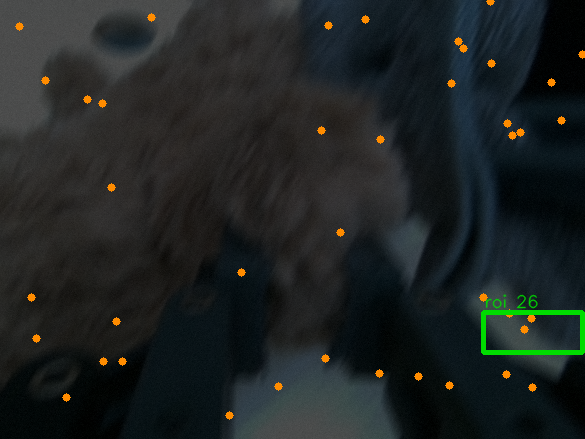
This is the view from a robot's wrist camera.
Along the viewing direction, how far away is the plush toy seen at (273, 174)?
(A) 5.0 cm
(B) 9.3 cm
B

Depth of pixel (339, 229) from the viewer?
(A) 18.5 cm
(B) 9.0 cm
B

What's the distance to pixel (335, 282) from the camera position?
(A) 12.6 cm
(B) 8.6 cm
B

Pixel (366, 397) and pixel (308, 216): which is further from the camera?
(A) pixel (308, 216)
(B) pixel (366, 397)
B

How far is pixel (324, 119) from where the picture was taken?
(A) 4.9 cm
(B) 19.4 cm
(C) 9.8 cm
C

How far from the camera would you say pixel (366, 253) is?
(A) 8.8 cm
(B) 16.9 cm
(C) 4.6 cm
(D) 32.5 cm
A

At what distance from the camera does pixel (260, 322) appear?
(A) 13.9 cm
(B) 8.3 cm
B

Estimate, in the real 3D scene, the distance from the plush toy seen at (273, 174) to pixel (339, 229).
2.0 cm

